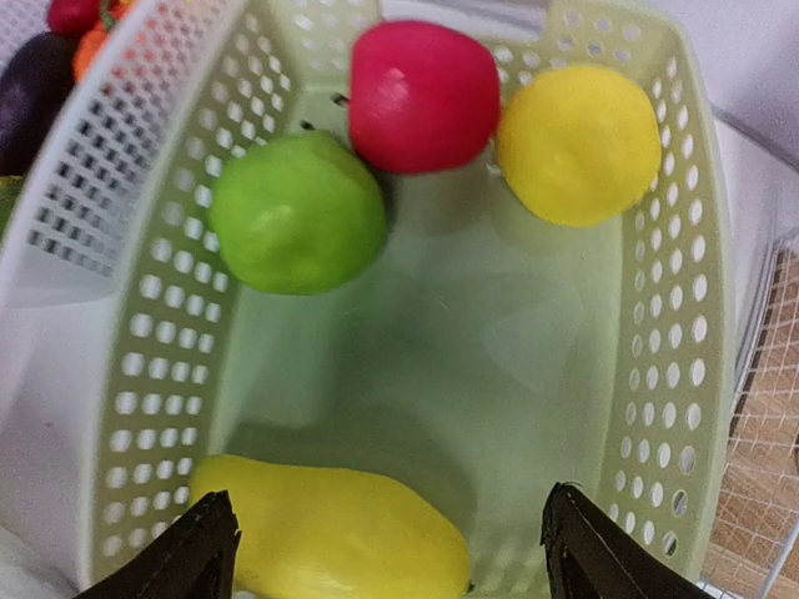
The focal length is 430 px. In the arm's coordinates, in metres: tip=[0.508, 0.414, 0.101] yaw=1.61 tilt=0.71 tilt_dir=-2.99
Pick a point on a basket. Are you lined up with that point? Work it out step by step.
Basket: at (514, 355)
Where the gripper would land if lowered vertically: (409, 465)
Gap right in the image ≈ 0.050 m
Gap up in the image ≈ 0.050 m
Image right, in the arm's axes = (cos(yaw), sin(yaw)) = (cos(1.61), sin(1.61)) = (-0.039, 0.999)
Image up, in the arm's axes = (-sin(yaw), cos(yaw)) = (-0.999, -0.039)
Move = gap right × image right + gap up × image up = 0.050 × (-0.039, 0.999) + 0.050 × (-0.999, -0.039) = (-0.052, 0.048) m
Target = tip + move = (0.508, 0.414) + (-0.052, 0.048) = (0.456, 0.462) m
Length of the move = √((-0.052)² + 0.048²) = 0.071 m
Lined up (within 0.02 m)? 0.071 ≥ 0.02, so no
